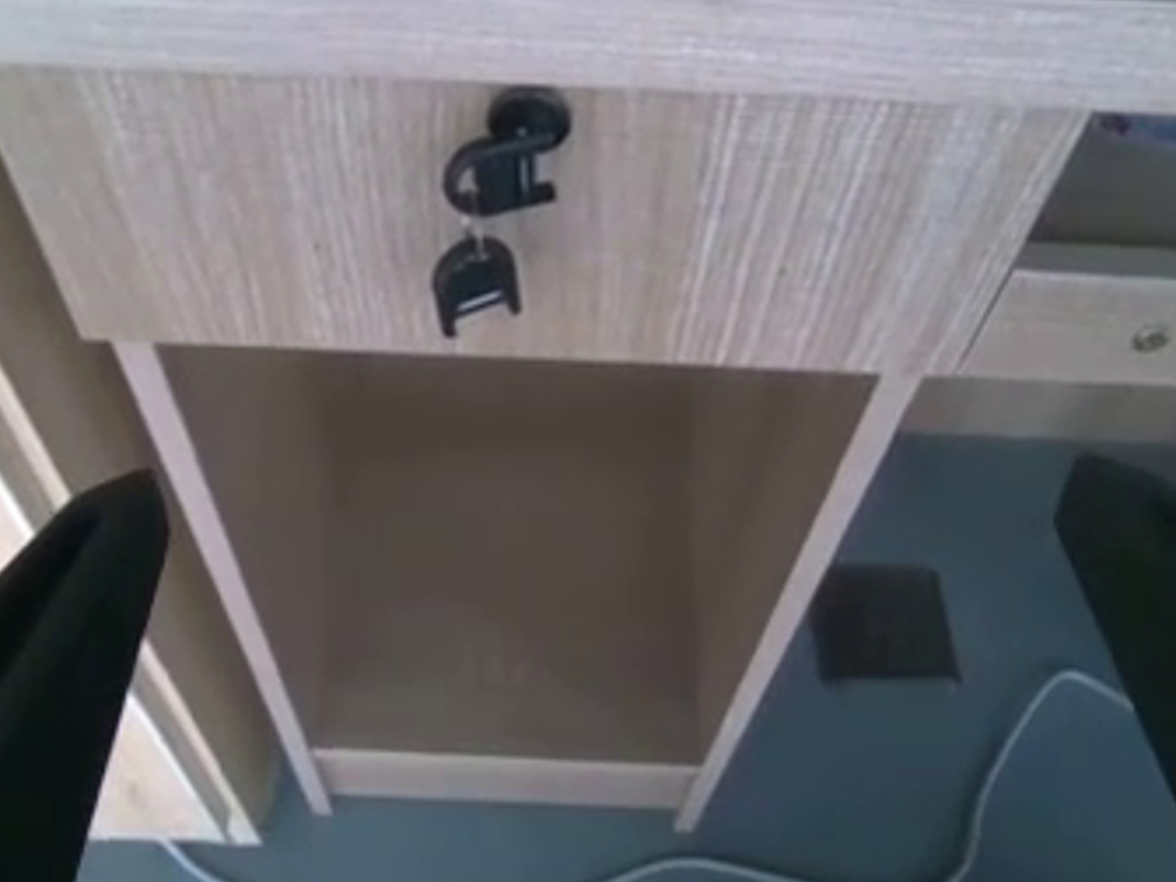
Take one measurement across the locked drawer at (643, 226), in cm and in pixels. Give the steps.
True size ≈ 27.7 cm
Edges: (24, 203), (1017, 241)
Apparent size = sqrt((1017 - 24)^2 + (241 - 203)^2) = 994 px
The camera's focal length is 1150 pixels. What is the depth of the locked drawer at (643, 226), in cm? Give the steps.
Distance = focal length * true size / apparent size = 1150 * 27.7 / 994 = 32.0 cm
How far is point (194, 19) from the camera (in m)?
0.25
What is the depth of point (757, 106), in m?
0.28
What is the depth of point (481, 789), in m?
0.82
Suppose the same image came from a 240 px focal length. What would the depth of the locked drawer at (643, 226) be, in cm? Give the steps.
Distance = focal length * true size / apparent size = 240 * 27.7 / 994 = 6.7 cm
